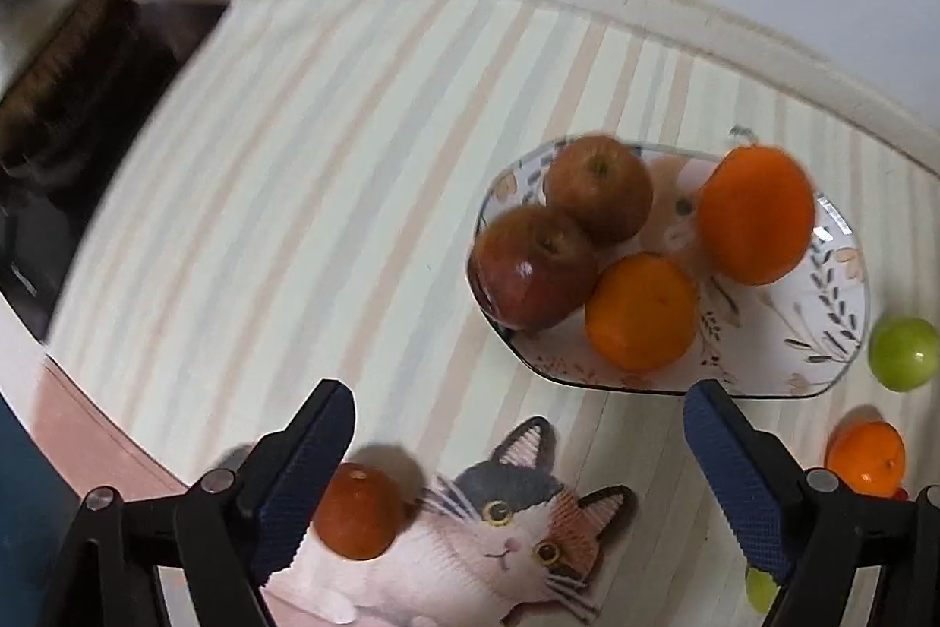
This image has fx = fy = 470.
Q1. Which has more distance from the camera: the patterned plate at (827, 323) or the big orange at (758, 213)? Format: JSON
A1. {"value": "patterned plate"}

Q2. For this photo, is the striped counter mat at (332, 165) or the dark orange tangerine at (361, 509) closer to the camera? Format: JSON
A2. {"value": "dark orange tangerine"}

Q3. How far should the jaws open to grab the smaller orange at (641, 307), in metres? Format: JSON
A3. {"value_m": 0.063}

